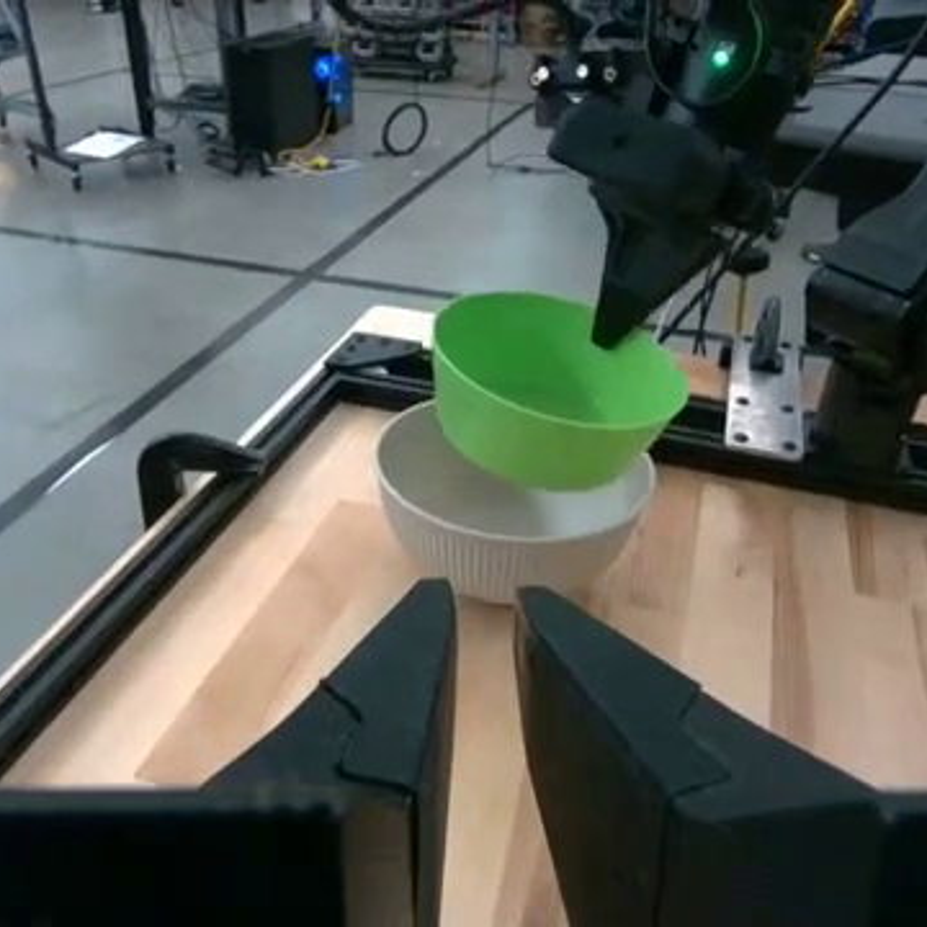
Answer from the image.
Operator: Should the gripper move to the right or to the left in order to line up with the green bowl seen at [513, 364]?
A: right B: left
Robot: A
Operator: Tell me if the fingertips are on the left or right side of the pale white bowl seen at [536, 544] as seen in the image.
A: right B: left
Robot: B
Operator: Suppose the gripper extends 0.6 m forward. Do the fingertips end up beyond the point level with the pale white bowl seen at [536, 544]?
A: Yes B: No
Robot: A
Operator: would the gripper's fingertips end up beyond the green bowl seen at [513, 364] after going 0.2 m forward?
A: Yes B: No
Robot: B
